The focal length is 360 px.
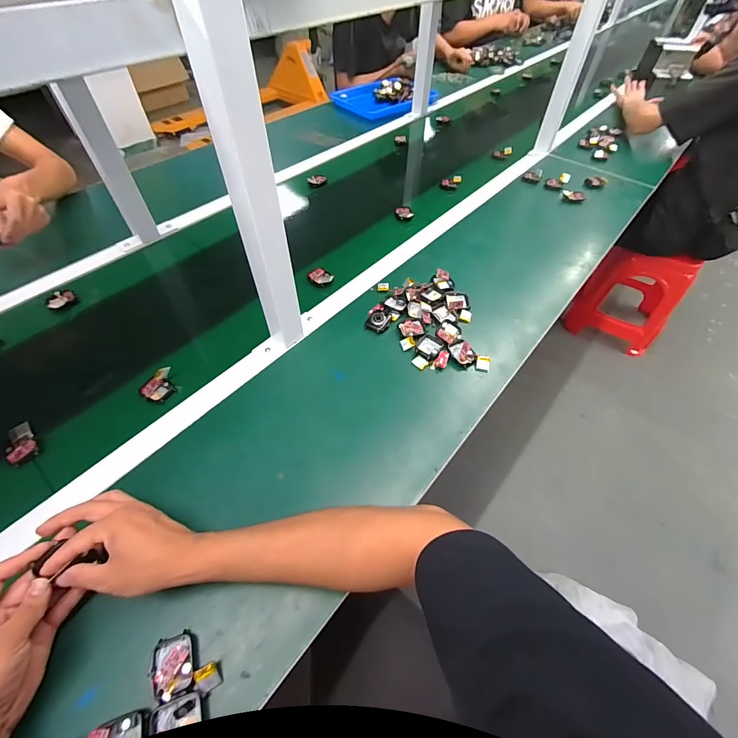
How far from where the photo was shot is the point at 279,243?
0.45 m

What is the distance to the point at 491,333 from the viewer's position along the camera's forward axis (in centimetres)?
59.5

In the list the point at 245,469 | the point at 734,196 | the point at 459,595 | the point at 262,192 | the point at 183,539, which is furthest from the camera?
the point at 734,196

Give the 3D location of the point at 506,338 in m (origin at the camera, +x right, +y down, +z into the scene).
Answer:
(0.225, -0.049, 0.588)

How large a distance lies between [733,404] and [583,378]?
0.47m

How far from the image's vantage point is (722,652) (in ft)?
2.90

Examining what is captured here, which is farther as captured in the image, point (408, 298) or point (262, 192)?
point (408, 298)

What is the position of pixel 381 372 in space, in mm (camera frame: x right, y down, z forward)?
(19, 5, 553)

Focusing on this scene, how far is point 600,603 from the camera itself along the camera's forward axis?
2.970 feet

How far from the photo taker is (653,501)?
1.06 meters

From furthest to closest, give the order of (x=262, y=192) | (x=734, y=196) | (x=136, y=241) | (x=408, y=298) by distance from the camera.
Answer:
(x=734, y=196)
(x=136, y=241)
(x=408, y=298)
(x=262, y=192)

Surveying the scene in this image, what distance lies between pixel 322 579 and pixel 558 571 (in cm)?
97.5

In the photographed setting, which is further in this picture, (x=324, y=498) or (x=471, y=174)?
(x=471, y=174)

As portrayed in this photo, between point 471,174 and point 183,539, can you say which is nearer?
point 183,539

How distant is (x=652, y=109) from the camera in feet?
3.20

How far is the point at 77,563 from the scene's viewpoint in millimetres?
346

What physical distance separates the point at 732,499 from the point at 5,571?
167.6cm

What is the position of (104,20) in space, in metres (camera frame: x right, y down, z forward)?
(-0.198, -0.261, 0.270)

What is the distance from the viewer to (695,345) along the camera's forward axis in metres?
1.39

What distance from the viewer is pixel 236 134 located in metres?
0.34

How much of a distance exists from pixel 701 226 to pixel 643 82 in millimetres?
530

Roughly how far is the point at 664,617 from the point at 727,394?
2.713 ft

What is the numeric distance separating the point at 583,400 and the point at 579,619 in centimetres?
119.1
